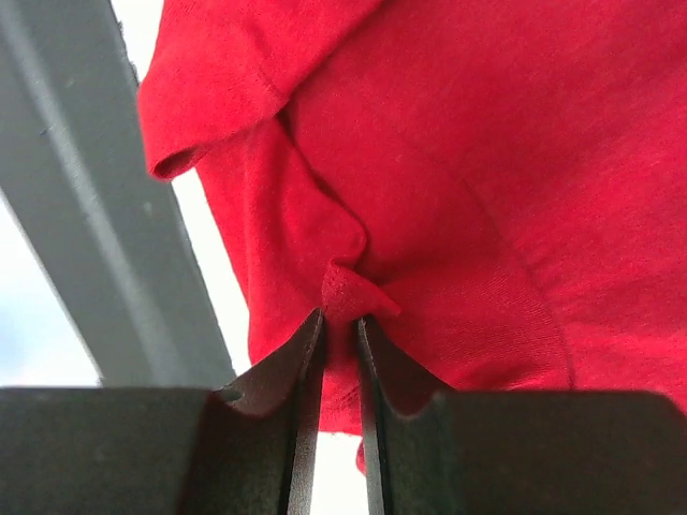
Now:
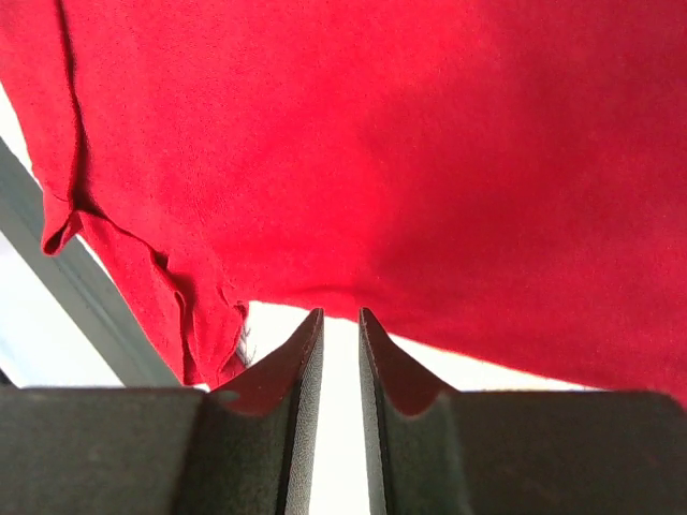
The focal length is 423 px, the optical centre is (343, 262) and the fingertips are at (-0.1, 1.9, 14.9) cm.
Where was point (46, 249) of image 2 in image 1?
[158, 170]
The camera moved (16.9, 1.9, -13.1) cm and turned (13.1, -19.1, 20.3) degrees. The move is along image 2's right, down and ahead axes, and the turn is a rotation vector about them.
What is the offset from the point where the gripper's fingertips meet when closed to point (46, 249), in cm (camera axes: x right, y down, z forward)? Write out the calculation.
Match in image 1: (158, 170)
Lens distortion: small
Without the rotation = (158, 170) rotated by (-13.1, 19.1, -20.3) degrees = (306, 310)
Parallax in x = 306 - 46 = 260 px
Pixels from centre = 306 - 343 = -37 px
Depth = (focal length × move right - pixels from centre × move ahead) / parallax = (423 × 16.9 - (-37) × (-13.1)) / 260 = (7148.7 - 484.7) / 260 = 6664 / 260 = 25.6 cm
Right of the camera ≈ -18.2 cm
Down from the camera ≈ -0.8 cm
Offset = (right, down, depth) - fingertips = (-18.2, -0.8, 25.6) - (-0.1, 1.9, 14.9) = (-18.1, -2.7, 10.7) cm
Would closing now pinch that exact spot? no
